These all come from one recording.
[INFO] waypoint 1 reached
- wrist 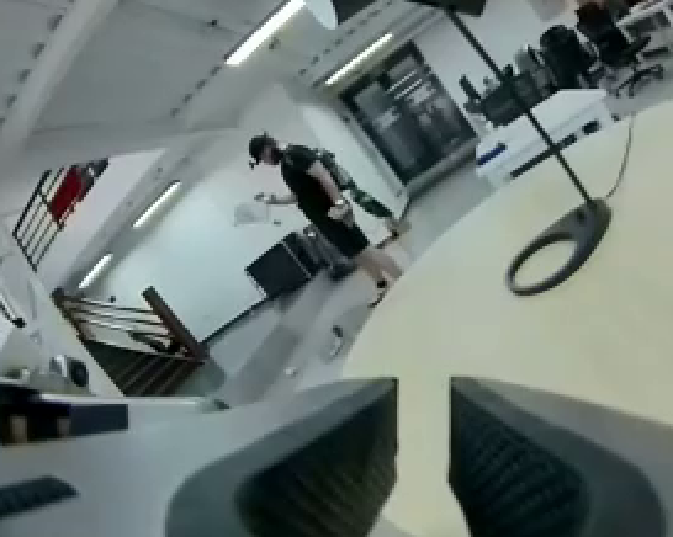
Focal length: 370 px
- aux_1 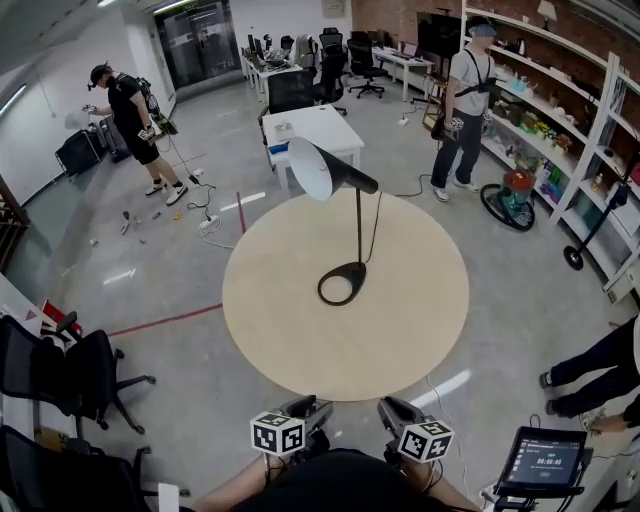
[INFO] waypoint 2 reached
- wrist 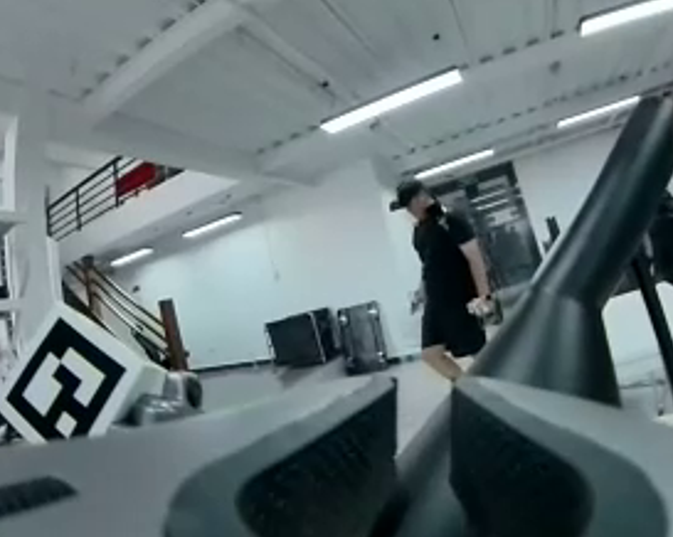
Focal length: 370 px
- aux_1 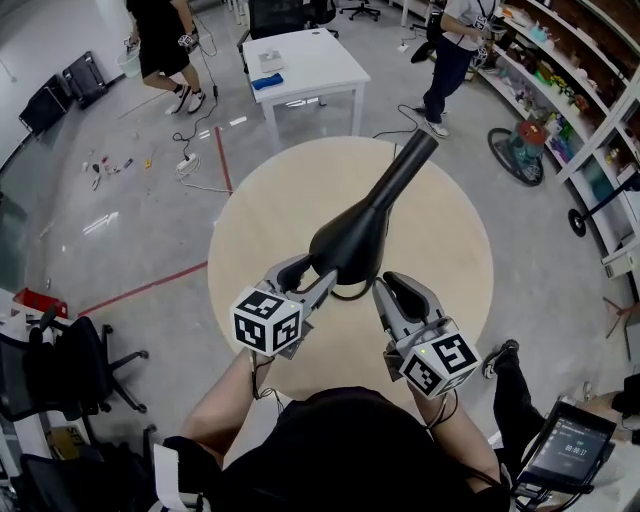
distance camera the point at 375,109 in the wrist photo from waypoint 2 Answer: 2.64 m
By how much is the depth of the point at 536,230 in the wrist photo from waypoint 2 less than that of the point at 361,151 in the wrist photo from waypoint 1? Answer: 0.84 m
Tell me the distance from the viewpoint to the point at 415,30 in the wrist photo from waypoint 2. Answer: 2.31 m
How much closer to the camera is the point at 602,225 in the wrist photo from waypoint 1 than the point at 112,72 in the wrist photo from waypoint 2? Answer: 1.79 m
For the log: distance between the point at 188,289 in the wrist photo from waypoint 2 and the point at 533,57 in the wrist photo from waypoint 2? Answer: 5.24 m
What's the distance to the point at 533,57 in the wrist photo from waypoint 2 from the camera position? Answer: 2.70 m
